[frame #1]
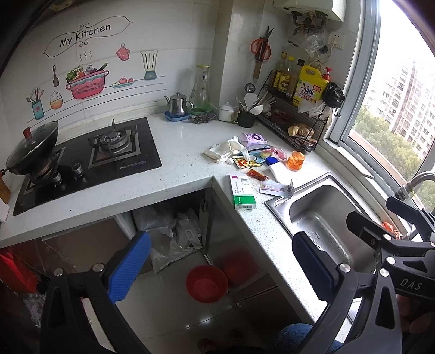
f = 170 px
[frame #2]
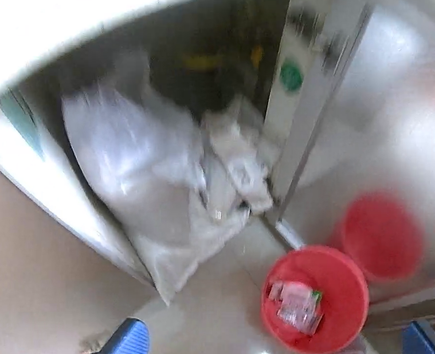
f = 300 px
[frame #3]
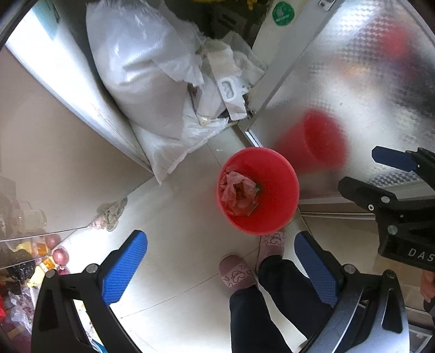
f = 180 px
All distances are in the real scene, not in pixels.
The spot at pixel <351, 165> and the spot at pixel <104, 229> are 79.9 cm apart.
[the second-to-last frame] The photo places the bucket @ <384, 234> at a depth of 40.2 cm.
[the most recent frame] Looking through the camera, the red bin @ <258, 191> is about 61.2 cm away.
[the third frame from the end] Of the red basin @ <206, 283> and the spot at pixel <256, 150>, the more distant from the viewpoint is the red basin @ <206, 283>.
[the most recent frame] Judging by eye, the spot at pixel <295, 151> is 43.7 cm from the camera.
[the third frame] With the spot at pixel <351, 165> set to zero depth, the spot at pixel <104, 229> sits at 27.5 cm.
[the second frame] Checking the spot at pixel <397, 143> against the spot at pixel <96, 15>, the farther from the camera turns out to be the spot at pixel <397, 143>.
